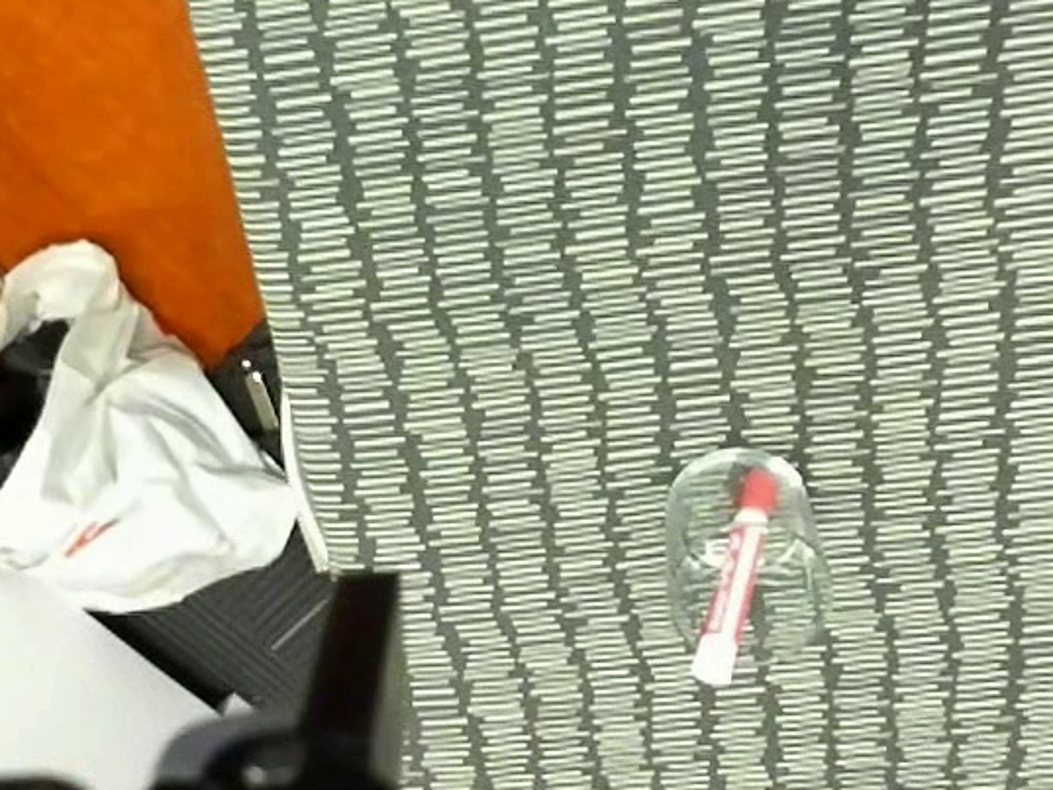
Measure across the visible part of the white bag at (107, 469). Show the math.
Real span ≈ 28.2 cm
Opposite edges: (80, 602), (142, 307)
Span in pixels = √((142 - 80)² + (602 - 307)²) = 301 px
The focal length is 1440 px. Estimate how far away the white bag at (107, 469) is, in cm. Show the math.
Distance from the camera = focal length × real span / span in pixels = 1440 × 28.2 / 301 = 134.9 cm
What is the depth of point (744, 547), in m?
0.776
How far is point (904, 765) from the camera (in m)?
0.852
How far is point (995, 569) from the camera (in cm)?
79.0
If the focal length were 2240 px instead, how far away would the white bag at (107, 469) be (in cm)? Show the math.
Distance from the camera = focal length × real span / span in pixels = 2240 × 28.2 / 301 = 209.9 cm
